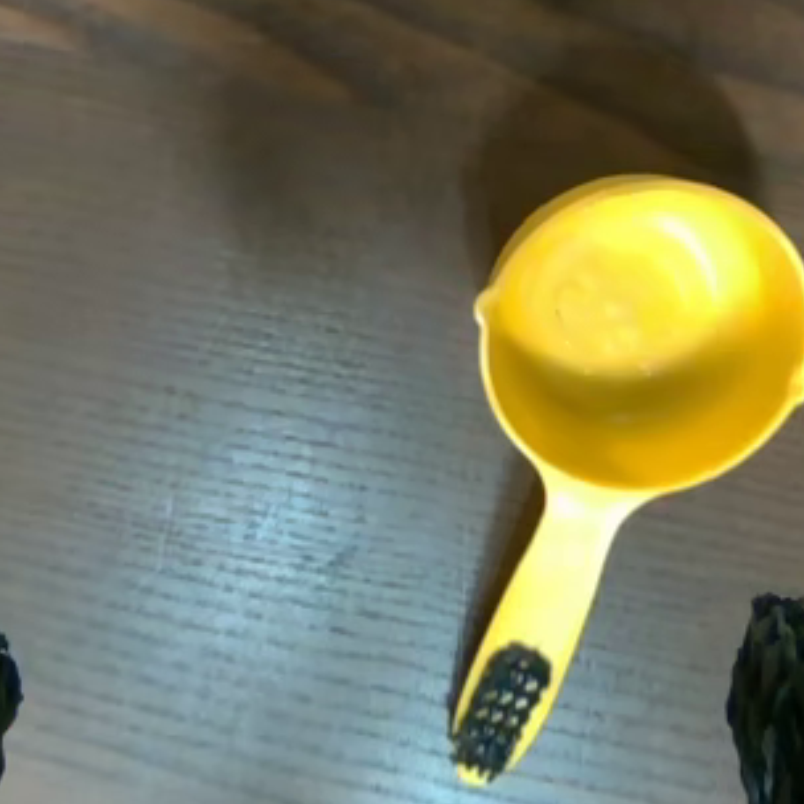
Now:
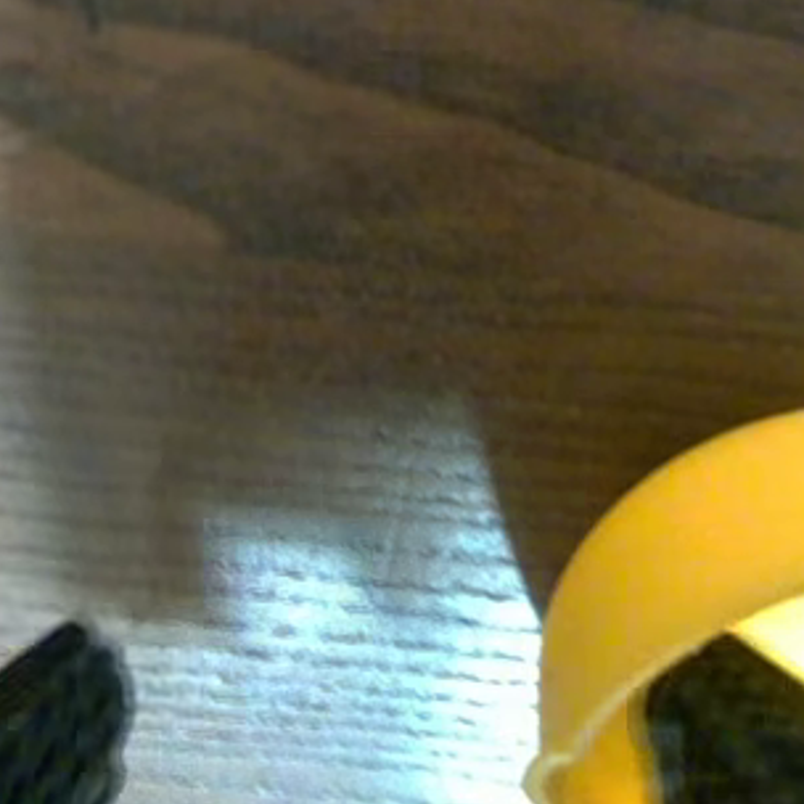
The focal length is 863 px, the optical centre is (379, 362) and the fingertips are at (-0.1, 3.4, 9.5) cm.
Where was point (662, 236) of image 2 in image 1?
[554, 115]
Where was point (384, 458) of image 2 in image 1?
[415, 215]
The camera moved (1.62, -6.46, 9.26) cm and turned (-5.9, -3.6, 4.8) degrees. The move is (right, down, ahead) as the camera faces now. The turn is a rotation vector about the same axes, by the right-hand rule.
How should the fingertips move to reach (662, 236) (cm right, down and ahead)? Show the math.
In image 1: (554, 115)
Lens distortion: small
With the camera's turn undone = (554, 115) rotated by (5.9, 3.6, -4.8) degrees = (592, -6)
Disparity in y = -6 - 236 = -242 px
Pixels from centre = -6 - 362 = -368 px
Depth = (focal length * move down - pixels from centre * move ahead) / disparity = (863 * (-6.46) - (-368) * 9.26) / (-242) = (-5574.98 - (-3407.68)) / (-242) = -2167.3 / (-242) = 9.0 cm
Right of the camera = (x - centre x) * depth / focal length = (662 - 379) * 9.0 / 863 = 3.0 cm
Down from the camera = (y - centre y) * depth / focal length = (236 - 362) * 9.0 / 863 = -1.3 cm
Offset = (right, down, depth) - fingertips = (3.0, -1.3, 9.0) - (-0.1, 3.4, 9.5) = (3.1, -4.7, -0.5) cm
If I closed now, would that point be between the fingertips? no
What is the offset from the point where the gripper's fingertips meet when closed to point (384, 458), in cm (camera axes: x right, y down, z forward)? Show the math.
In image 1: (415, 215)
Lens distortion: small
With the camera's turn undone = (415, 215) rotated by (5.9, 3.6, -4.8) degrees = (454, 116)
Disparity in y = 116 - 458 = -342 px
Pixels from centre = 116 - 362 = -246 px
Depth = (focal length * move down - pixels from centre * move ahead) / disparity = (863 * (-6.46) - (-246) * 9.26) / (-342) = (-5574.98 - (-2277.96)) / (-342) = -3297.02 / (-342) = 9.6 cm
Right of the camera = (x - centre x) * depth / focal length = (384 - 379) * 9.6 / 863 = 0.1 cm
Down from the camera = (y - centre y) * depth / focal length = (458 - 362) * 9.6 / 863 = 1.1 cm
Offset = (right, down, depth) - fingertips = (0.1, 1.1, 9.6) - (-0.1, 3.4, 9.5) = (0.2, -2.3, 0.1) cm
If I closed now, would that point be between the fingertips? no
